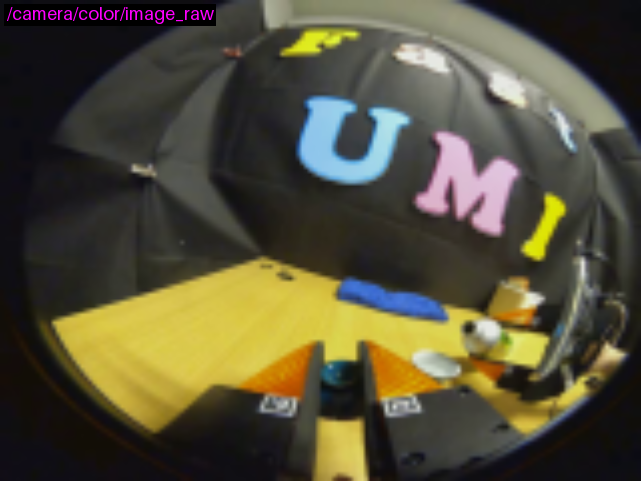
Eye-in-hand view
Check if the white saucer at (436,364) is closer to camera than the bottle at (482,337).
no
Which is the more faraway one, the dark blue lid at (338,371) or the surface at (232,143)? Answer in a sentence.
Of the dark blue lid at (338,371) and the surface at (232,143), the one sitting further away is the surface at (232,143).
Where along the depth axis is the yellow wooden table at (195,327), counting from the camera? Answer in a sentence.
The camera sees the yellow wooden table at (195,327) at a depth of 10.1 inches.
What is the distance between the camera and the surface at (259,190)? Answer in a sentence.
The surface at (259,190) has a depth from the camera of 27.9 inches.
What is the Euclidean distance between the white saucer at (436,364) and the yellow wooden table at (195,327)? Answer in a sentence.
The 3D distance between the white saucer at (436,364) and the yellow wooden table at (195,327) comes to 14.3 inches.
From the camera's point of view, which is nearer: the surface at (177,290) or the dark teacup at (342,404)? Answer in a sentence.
Of the surface at (177,290) and the dark teacup at (342,404), the shallower in depth is the dark teacup at (342,404).
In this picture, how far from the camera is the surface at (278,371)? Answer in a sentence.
The picture puts the surface at (278,371) at a depth of 3.7 inches.
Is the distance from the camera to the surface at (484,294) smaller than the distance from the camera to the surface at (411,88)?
no
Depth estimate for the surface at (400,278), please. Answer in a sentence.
The depth of the surface at (400,278) is 28.4 inches.
